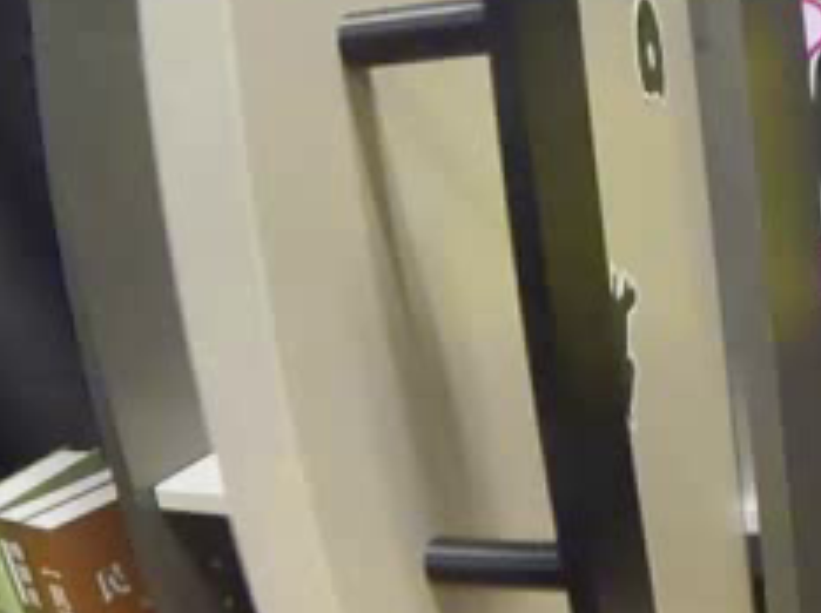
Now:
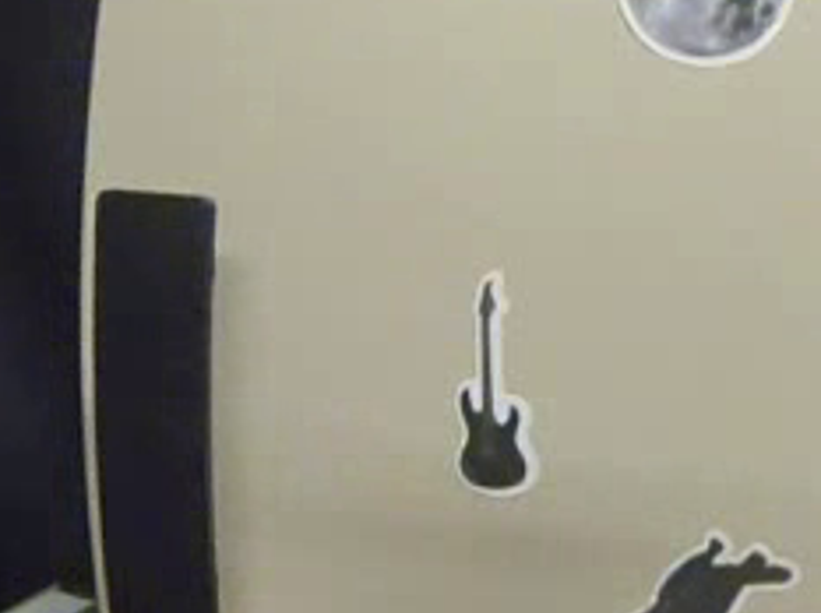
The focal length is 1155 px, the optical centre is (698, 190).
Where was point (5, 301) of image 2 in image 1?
[16, 252]
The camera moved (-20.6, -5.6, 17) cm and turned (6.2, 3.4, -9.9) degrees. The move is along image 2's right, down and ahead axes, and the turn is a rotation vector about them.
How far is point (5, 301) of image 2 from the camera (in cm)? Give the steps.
Match in image 1: (16, 252)
Lens distortion: too large to triangulate
Depth by eye ~ 82.5 cm
